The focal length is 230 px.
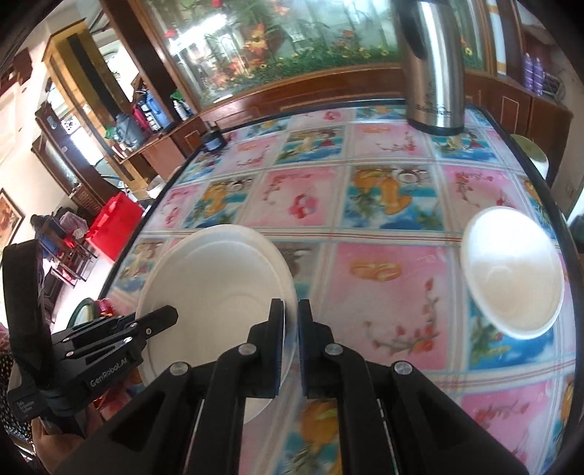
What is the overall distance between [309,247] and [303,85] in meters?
1.098

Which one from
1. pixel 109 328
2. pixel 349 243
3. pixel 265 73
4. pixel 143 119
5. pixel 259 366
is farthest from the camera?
pixel 143 119

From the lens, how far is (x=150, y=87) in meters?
1.030

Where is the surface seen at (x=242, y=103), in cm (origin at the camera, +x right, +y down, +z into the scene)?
(-27.8, -85.4, 111.3)

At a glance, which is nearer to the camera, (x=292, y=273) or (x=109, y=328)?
(x=109, y=328)

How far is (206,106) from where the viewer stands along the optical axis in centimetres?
120.1

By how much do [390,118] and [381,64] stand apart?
0.773 metres

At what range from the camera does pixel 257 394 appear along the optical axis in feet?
0.225

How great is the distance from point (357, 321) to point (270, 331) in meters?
0.125

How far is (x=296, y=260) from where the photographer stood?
0.838 feet

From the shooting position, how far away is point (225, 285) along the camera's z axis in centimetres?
19.1

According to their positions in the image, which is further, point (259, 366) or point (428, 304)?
point (428, 304)

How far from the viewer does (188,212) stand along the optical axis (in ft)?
1.329

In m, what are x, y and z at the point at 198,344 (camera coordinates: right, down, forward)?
(-0.083, 0.087, 0.179)

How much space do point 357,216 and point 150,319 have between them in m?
0.244

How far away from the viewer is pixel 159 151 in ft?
4.407

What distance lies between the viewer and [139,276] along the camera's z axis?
35.0cm

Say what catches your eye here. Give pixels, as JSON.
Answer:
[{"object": "white bowl", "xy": [511, 274]}]
